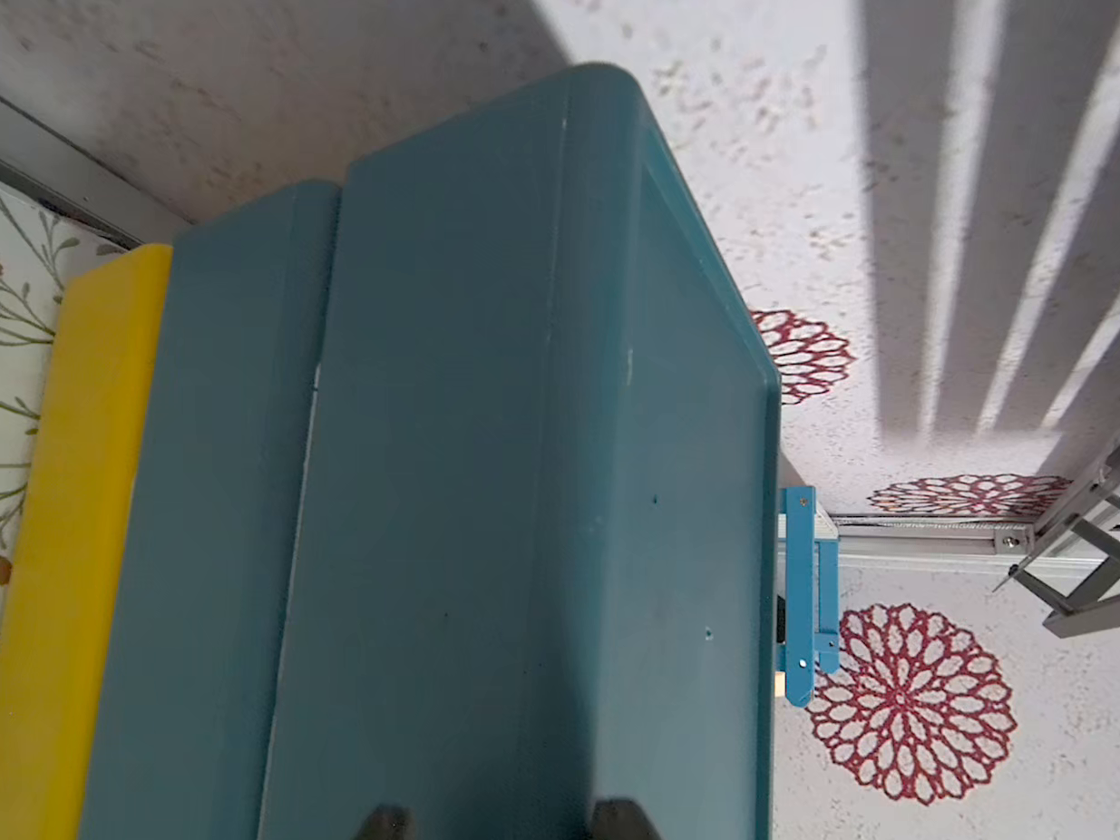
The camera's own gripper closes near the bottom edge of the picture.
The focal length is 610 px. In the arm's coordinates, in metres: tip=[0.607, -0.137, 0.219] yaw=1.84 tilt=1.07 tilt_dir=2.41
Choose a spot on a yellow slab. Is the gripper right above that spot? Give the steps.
Yellow slab: at (68, 610)
Going straight down, the gripper lands at: (518, 832)
Offset right in the image ~ -0.005 m
Offset up in the image ~ 0.021 m
Image right, in the arm's axes = (cos(yaw), sin(yaw)) = (cos(1.84), sin(1.84)) = (-0.266, 0.964)
Image up, in the arm's axes = (-sin(yaw), cos(yaw)) = (-0.964, -0.266)
Move = offset right * image right + offset up * image up = -0.005 * (-0.266, 0.964) + 0.021 * (-0.964, -0.266) = (-0.019, -0.010) m
New position = tip + move = (0.607, -0.137) + (-0.019, -0.010) = (0.588, -0.147) m
Distance to move = sqrt((-0.019)**2 + (-0.010)**2) = 0.021 m
Lined up (within 0.02 m)? 0.021 >= 0.02, so no
